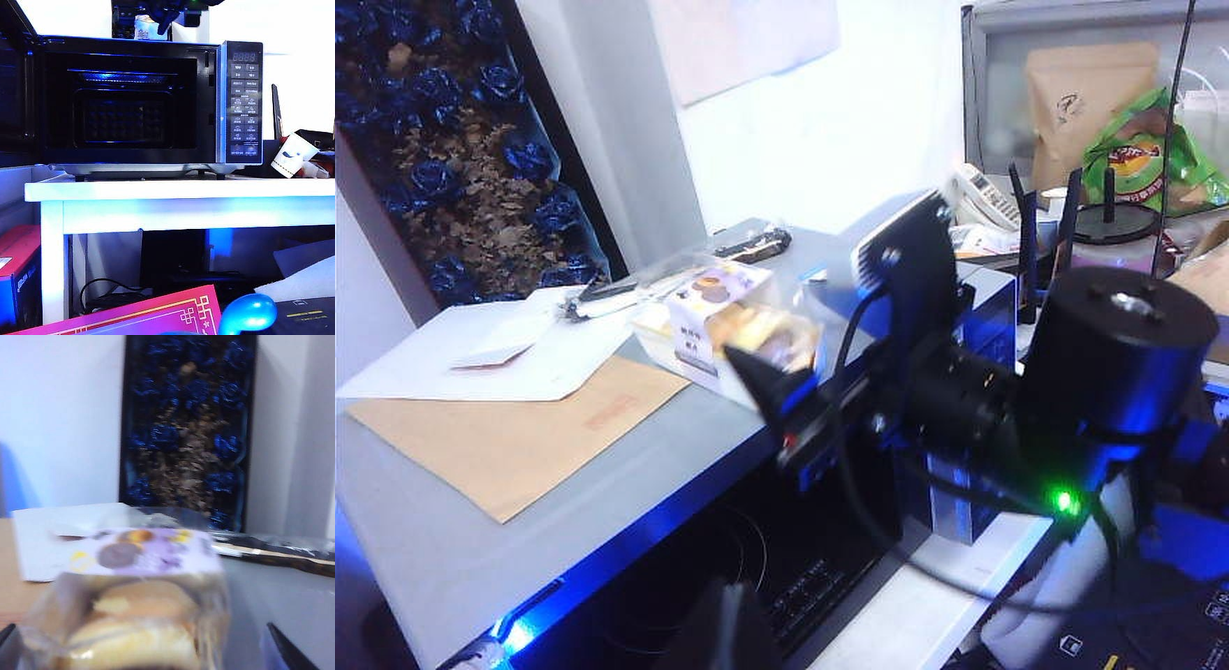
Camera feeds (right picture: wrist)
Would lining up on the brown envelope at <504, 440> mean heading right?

no

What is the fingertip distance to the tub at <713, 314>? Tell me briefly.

11.3 in away.

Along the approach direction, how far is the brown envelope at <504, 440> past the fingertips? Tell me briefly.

Still 10.0 in.

